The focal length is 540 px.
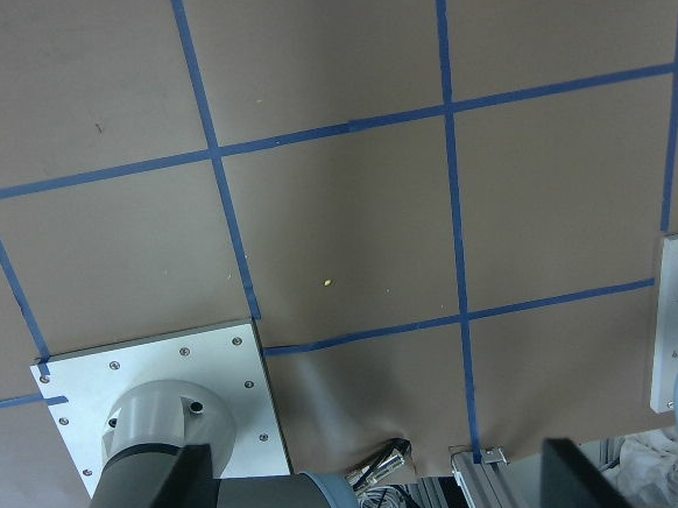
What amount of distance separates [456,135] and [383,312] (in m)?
0.216

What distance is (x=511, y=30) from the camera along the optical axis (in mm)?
526

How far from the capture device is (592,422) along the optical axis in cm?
73.5

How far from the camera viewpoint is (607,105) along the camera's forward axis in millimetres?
566

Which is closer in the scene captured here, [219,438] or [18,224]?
[18,224]

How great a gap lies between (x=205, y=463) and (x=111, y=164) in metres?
0.464

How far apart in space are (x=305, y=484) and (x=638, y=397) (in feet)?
1.601

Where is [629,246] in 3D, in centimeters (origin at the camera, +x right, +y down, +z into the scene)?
(34.1, -0.9, 63.5)

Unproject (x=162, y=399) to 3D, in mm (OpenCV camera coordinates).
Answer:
(-196, 161, 596)

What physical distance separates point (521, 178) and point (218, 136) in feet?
1.062

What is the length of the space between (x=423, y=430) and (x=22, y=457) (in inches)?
19.75

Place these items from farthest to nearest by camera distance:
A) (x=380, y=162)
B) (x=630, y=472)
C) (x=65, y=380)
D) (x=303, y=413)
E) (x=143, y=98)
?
(x=630, y=472)
(x=303, y=413)
(x=65, y=380)
(x=380, y=162)
(x=143, y=98)

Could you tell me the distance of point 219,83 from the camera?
51.5cm

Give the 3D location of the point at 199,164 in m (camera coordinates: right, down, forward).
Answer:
(-0.141, -0.090, 0.543)

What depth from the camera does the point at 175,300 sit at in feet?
1.958

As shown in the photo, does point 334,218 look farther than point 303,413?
No

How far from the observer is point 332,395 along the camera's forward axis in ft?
2.199

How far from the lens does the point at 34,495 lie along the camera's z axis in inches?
26.62

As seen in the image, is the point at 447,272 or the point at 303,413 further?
the point at 303,413

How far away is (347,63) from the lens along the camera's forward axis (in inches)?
20.51

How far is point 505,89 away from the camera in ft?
1.796

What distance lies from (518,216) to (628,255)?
152mm

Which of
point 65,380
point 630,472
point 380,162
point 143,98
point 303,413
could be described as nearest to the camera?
point 143,98
